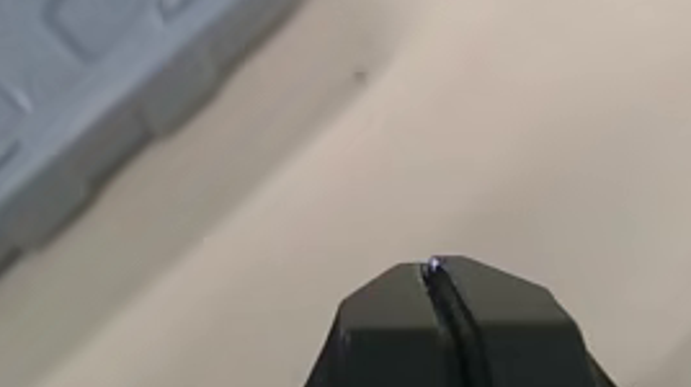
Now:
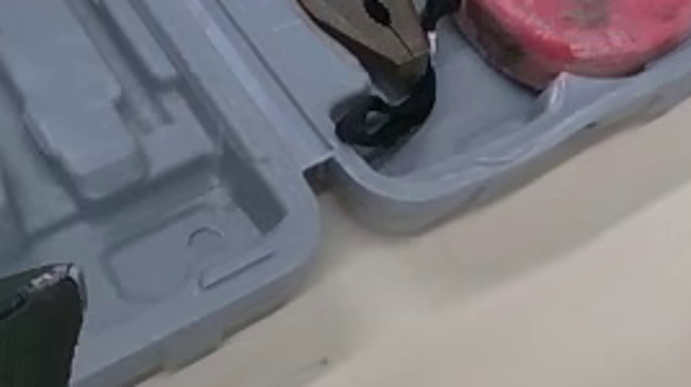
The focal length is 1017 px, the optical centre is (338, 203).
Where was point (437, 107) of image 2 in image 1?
out of view
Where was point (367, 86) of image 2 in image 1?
out of view
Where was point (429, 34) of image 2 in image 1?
out of view
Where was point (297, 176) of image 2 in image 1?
out of view
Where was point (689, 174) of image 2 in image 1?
out of view
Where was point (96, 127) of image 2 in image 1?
out of view
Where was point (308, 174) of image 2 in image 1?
out of view
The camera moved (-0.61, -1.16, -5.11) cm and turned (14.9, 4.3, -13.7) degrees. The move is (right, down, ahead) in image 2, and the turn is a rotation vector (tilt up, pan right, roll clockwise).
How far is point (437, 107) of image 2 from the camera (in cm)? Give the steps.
In image 1: out of view, so can't triangulate
Estimated depth ≈ 24.0 cm
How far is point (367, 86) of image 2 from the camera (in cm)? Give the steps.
In image 1: out of view, so can't triangulate
Estimated depth ≈ 22.8 cm
